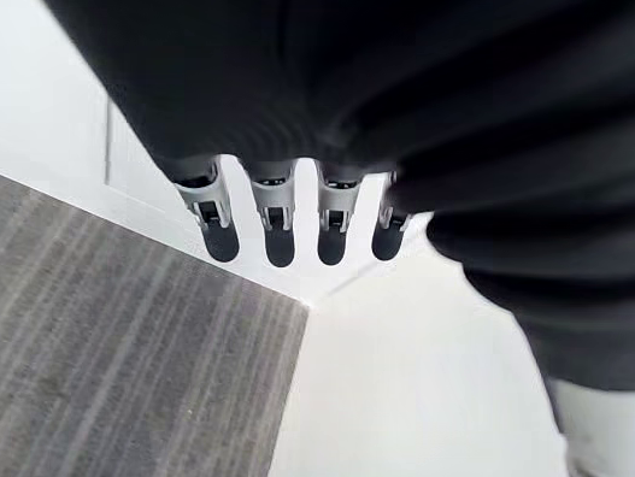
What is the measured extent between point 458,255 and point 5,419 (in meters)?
0.592

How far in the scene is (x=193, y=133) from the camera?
0.082 meters

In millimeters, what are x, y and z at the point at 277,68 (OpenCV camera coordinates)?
(-7, -28, 64)

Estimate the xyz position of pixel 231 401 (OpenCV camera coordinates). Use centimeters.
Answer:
(-13.7, 26.0, 57.5)

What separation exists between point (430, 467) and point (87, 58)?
13.28 inches

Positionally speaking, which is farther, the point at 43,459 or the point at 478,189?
the point at 43,459

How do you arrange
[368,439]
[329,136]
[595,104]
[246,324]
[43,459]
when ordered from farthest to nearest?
[246,324] > [43,459] > [368,439] > [329,136] > [595,104]

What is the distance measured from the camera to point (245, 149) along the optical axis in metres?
0.088

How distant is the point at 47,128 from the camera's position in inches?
18.33

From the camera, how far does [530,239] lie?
0.064 metres

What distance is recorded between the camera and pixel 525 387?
0.788 feet

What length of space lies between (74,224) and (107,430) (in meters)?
0.310

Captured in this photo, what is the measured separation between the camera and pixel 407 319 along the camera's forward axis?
40.5 centimetres

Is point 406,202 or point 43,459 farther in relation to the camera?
point 43,459

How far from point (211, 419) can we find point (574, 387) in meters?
0.573

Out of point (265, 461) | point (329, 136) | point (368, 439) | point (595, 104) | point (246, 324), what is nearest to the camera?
point (595, 104)

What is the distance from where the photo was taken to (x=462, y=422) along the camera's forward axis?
276 mm

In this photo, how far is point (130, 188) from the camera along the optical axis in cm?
54.5

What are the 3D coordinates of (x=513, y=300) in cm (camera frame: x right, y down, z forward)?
(4.3, 1.4, 7.6)

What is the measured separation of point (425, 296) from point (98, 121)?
0.403m

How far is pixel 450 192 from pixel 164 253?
0.638 metres

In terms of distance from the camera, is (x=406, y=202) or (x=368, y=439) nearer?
(x=406, y=202)

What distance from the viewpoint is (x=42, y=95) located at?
0.420m
